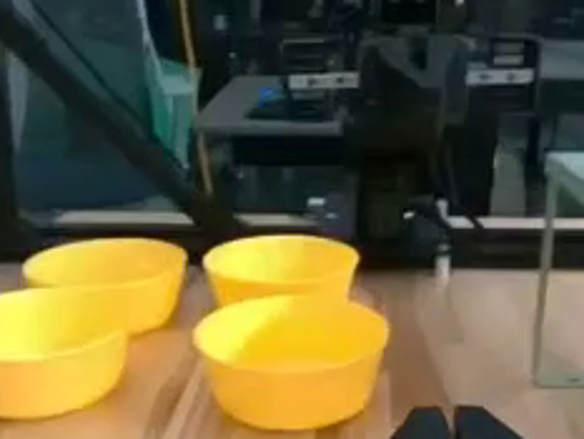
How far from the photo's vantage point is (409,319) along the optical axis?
0.63 meters

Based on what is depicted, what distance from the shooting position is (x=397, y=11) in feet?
1.91

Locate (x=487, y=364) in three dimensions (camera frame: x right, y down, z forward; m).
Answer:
(0.136, 0.101, 0.547)

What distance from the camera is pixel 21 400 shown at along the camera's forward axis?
0.48m

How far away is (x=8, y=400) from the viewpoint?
0.48 m

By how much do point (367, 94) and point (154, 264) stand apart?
0.23 meters

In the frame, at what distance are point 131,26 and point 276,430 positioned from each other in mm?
2405

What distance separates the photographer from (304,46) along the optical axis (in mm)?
576

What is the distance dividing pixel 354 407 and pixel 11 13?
0.46 m

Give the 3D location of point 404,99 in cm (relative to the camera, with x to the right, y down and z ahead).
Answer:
(7.5, -7.8, 53.6)

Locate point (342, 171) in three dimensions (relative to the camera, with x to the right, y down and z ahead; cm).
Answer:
(5.0, -4.4, 77.7)

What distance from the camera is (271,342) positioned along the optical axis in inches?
21.46

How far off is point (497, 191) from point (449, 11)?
562 mm

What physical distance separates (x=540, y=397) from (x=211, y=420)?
0.21 m

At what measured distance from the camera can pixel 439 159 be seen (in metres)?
0.77

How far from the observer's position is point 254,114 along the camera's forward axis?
4.275 feet

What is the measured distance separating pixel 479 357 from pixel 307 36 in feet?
0.84

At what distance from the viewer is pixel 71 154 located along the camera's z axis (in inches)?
40.68
